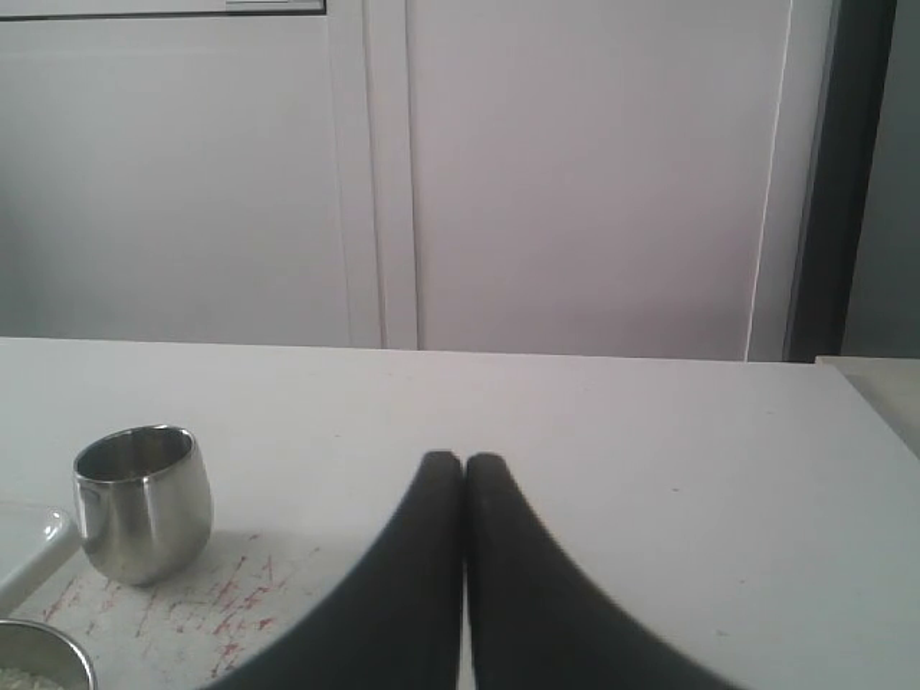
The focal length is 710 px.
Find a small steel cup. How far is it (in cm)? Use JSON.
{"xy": [141, 500], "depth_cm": 40.3}
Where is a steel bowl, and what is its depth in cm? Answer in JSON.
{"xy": [72, 666], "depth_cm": 30.0}
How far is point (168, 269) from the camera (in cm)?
125.4
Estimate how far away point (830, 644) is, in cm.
40.2
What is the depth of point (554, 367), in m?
0.77
